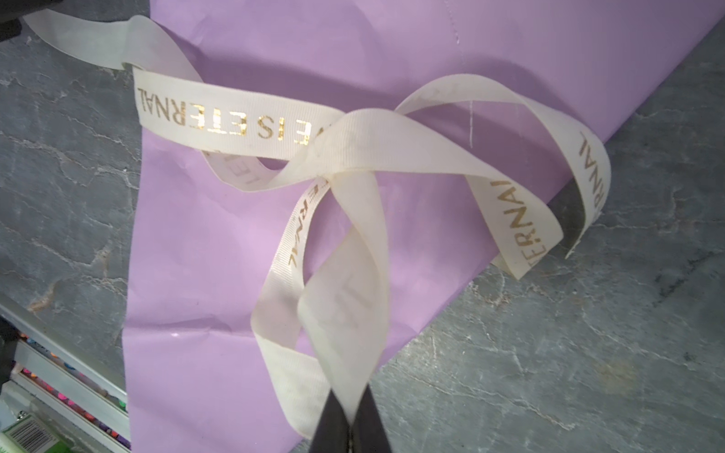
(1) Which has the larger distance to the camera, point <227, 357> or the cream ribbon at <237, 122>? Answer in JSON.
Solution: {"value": "point <227, 357>"}
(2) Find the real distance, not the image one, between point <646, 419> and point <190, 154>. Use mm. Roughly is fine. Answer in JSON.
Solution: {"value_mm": 278}
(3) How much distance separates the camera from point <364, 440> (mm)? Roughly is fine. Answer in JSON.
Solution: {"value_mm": 69}
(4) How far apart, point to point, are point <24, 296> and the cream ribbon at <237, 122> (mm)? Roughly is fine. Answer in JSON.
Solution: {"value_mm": 268}
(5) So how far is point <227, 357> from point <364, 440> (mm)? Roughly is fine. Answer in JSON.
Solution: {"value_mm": 121}
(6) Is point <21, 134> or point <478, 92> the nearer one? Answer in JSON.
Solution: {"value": "point <478, 92>"}
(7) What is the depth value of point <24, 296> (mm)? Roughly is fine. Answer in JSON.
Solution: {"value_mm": 242}
